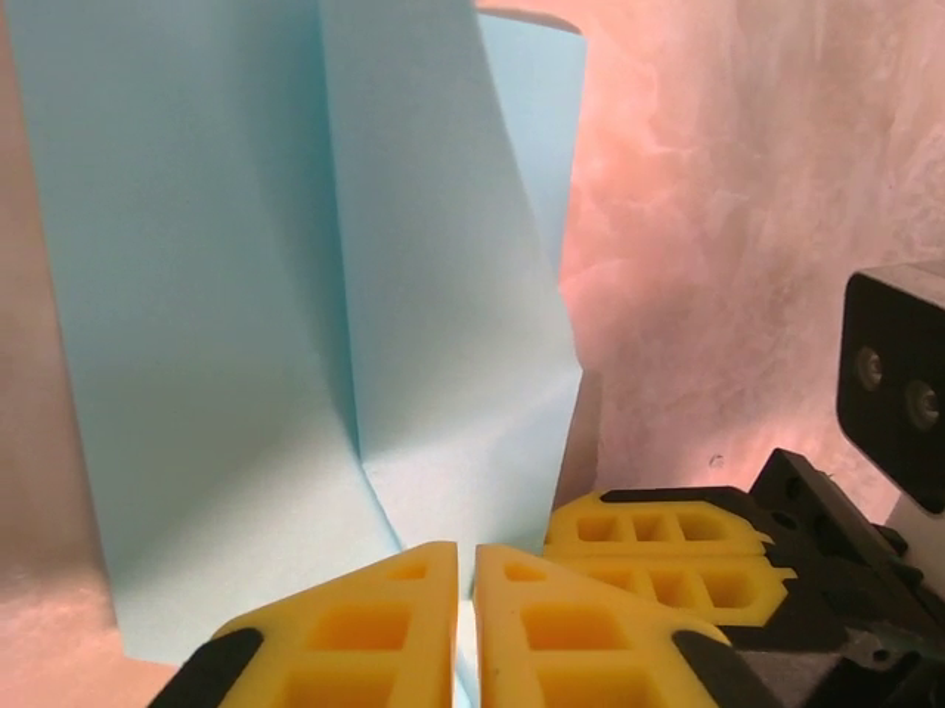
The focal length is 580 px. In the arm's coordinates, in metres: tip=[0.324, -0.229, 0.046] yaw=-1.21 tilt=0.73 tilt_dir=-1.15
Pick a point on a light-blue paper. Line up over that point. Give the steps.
Light-blue paper: at (303, 198)
Where the gripper would land: (364, 486)
Gap right in the picture ≈ -0.007 m
Gap up in the picture ≈ 0.056 m
Picture right, in the arm's axes = (cos(yaw), sin(yaw)) = (cos(-1.21), sin(-1.21)) = (0.353, -0.936)
Picture up, in the arm's axes = (-sin(yaw), cos(yaw)) = (0.936, 0.353)
Move = gap right * picture right + gap up * picture up = -0.007 * (0.353, -0.936) + 0.056 * (0.936, 0.353) = (0.050, 0.026) m
New position = tip + move = (0.324, -0.229) + (0.050, 0.026) = (0.374, -0.203) m
Distance to move = sqrt(0.050^2 + 0.026^2) = 0.056 m
Lined up before the move (within 0.02 m)? 0.056 >= 0.02, so no
